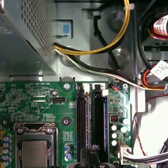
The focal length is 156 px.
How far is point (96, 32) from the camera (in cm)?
20.6
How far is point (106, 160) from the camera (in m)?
0.18
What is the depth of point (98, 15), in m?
0.20
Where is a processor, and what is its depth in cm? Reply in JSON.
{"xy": [33, 153], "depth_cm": 18.5}
